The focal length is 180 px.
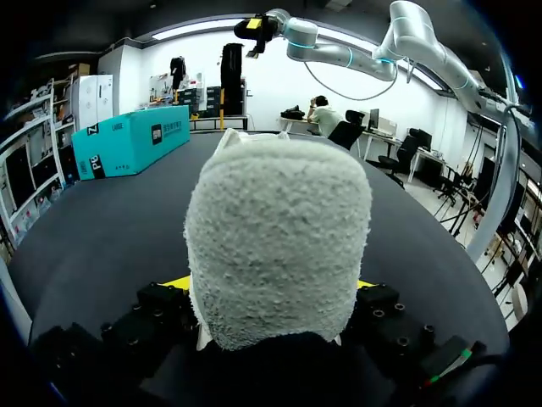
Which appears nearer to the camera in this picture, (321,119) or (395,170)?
(321,119)

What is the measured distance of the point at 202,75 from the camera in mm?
2358

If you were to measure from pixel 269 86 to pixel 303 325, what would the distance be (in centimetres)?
325.4

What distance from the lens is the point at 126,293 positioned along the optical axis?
0.114 metres

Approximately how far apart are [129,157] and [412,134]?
11.724ft

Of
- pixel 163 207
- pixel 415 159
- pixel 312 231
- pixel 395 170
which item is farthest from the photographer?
pixel 415 159

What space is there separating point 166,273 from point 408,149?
332.1cm

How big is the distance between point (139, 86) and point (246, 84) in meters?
2.261

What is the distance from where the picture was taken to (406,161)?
2.211 metres

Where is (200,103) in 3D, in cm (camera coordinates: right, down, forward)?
(-112.4, -170.9, 239.6)

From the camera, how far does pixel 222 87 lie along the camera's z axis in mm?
1919

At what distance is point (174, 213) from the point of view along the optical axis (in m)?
0.231

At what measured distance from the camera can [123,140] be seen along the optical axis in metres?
0.291

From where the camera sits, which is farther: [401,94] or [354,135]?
[401,94]

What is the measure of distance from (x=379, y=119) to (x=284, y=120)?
6.611 ft

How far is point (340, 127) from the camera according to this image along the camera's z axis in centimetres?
179.5

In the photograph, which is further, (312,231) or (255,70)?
(255,70)

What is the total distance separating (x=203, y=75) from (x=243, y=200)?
136.98 inches

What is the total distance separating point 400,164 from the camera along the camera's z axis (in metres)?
2.287

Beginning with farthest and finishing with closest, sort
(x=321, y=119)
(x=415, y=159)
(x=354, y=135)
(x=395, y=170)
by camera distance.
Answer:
(x=415, y=159), (x=395, y=170), (x=321, y=119), (x=354, y=135)

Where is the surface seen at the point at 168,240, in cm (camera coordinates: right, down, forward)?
(-12.0, 3.8, 18.5)

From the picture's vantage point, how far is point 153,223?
20.7 cm

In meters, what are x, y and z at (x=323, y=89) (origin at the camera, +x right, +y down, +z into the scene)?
(0.955, -2.104, 2.567)
